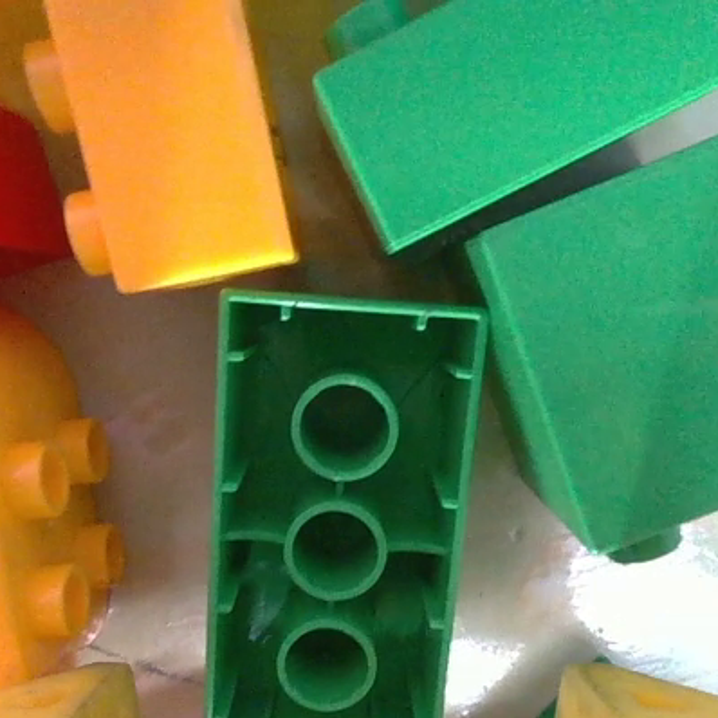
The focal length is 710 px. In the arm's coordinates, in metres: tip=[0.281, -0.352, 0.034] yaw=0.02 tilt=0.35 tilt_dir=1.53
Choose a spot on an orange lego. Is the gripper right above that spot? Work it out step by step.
Orange lego: pixel (154, 82)
Going straight down, the gripper lands at: (345, 653)
Offset right in the image ≈ -0.020 m
Offset up in the image ≈ 0.067 m
Image right, in the arm's axes = (cos(yaw), sin(yaw)) = (cos(0.02), sin(0.02)) = (1.000, 0.020)
Image up, in the arm's axes = (-sin(yaw), cos(yaw)) = (-0.020, 1.000)
Move = offset right × image right + offset up × image up = -0.020 × (1.000, 0.020) + 0.067 × (-0.020, 1.000) = (-0.021, 0.067) m
Target = tip + move = (0.281, -0.352) + (-0.021, 0.067) = (0.260, -0.285) m
Distance to move = √((-0.021)² + 0.067²) = 0.070 m
Lined up (within 0.02 m)? 0.070 ≥ 0.02, so no
